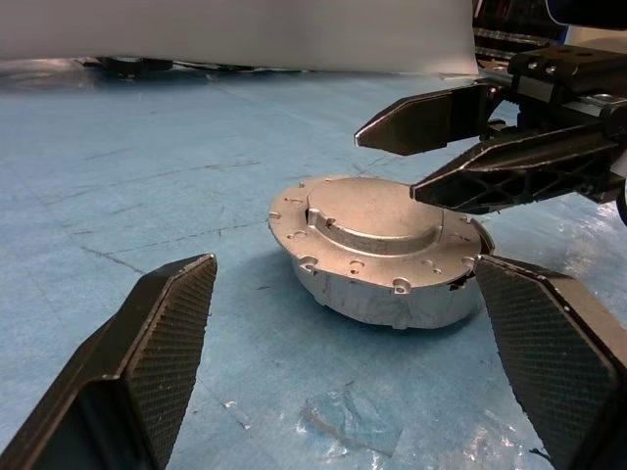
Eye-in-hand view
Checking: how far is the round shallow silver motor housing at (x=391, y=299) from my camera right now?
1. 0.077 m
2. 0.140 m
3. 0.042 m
2
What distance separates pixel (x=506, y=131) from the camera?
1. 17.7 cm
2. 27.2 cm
1
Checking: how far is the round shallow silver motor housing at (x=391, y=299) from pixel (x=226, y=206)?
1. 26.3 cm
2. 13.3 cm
2
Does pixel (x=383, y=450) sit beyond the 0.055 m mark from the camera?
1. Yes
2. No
1
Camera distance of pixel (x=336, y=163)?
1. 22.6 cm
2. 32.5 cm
2
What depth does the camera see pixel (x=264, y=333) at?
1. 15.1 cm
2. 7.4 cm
1
